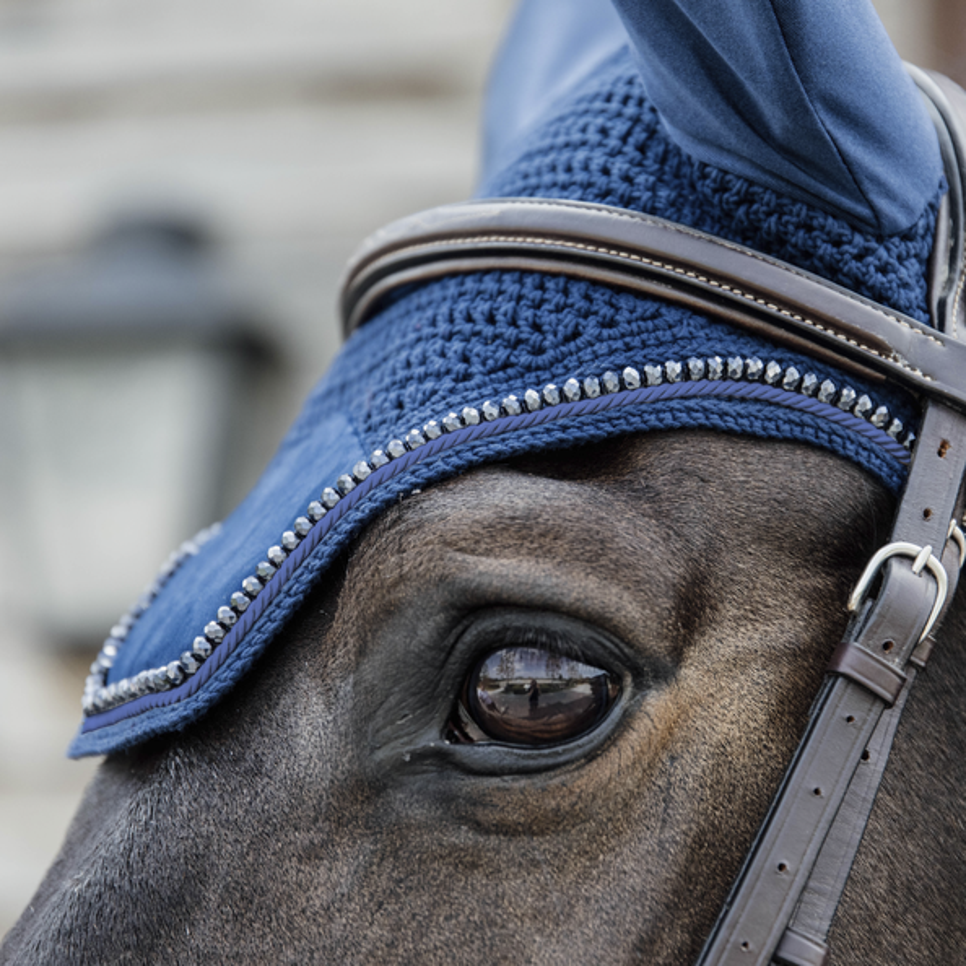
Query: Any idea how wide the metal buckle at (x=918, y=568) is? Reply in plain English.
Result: The width of the metal buckle at (x=918, y=568) is 1.1 inches.
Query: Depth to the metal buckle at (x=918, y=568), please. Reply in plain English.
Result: In this image, the depth of the metal buckle at (x=918, y=568) is roughly 19.2 inches.
